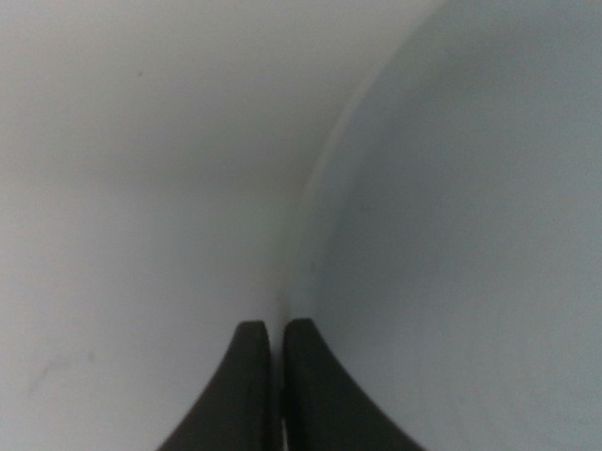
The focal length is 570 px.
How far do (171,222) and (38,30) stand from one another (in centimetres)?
6.4

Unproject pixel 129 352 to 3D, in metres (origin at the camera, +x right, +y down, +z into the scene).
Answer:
(-0.047, 0.035, 0.153)

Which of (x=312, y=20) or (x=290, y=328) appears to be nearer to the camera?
(x=290, y=328)

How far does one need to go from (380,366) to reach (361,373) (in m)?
0.06

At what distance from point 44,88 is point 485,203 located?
127 mm

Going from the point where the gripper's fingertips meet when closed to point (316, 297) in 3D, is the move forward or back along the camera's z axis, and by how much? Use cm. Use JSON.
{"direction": "forward", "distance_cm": 3.8}

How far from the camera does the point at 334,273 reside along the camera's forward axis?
0.16 m

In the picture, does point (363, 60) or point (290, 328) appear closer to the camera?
point (290, 328)

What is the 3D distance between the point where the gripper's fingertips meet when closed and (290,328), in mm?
16

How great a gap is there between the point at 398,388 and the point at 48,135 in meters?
0.12

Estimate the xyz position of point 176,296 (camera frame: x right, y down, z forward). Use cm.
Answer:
(-3.5, 2.0, 15.9)

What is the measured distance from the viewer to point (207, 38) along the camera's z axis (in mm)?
165

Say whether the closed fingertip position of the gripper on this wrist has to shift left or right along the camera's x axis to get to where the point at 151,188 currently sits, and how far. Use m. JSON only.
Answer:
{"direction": "left", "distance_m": 0.038}

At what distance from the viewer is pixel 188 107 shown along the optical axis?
16.3 centimetres

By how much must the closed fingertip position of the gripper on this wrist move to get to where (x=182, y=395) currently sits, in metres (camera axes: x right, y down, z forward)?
(-0.018, 0.000, -0.015)

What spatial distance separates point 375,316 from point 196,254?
0.05m

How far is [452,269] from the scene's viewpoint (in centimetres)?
16.4

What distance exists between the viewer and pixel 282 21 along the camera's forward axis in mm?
170

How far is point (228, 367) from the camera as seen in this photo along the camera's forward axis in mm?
104

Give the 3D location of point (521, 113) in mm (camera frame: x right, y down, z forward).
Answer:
(61, -31, 165)

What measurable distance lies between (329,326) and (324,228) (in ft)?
0.09

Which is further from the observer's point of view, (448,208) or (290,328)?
(448,208)

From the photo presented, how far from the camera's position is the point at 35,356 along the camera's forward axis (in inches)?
5.86

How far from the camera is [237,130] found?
16.5cm

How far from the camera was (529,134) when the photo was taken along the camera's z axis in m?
0.17
